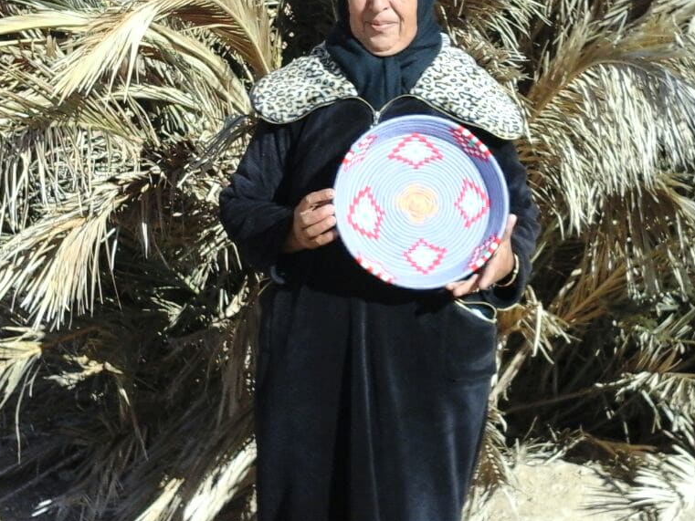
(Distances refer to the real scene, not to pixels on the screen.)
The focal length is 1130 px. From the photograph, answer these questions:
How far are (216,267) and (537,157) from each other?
3.78 feet

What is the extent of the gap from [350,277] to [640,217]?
1428 millimetres

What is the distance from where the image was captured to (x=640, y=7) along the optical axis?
388 cm

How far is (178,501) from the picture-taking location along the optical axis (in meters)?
3.53

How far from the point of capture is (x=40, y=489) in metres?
4.53

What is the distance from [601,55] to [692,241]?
66cm

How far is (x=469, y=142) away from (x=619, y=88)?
105 centimetres

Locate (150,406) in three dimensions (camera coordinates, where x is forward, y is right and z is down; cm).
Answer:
(426, -73, 54)

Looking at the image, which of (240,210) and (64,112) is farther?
(64,112)

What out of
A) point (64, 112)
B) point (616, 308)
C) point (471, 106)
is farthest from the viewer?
point (616, 308)

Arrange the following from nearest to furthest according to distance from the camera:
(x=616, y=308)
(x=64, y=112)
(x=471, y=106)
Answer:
(x=471, y=106) → (x=64, y=112) → (x=616, y=308)

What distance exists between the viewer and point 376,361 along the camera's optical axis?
7.82 feet

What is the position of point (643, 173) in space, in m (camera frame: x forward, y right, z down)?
(3.29, 0.87, -0.25)

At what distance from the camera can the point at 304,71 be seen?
8.11 ft

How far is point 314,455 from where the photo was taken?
2496mm

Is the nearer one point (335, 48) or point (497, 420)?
point (335, 48)

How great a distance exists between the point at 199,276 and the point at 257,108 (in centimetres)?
162

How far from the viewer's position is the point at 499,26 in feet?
12.4

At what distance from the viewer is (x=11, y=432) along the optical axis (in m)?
4.94

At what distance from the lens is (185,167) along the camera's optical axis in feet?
11.2

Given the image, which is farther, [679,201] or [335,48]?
[679,201]

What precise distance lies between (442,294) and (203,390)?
1.92m

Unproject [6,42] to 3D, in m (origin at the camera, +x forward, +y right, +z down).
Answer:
(3.51, -1.05, -0.67)
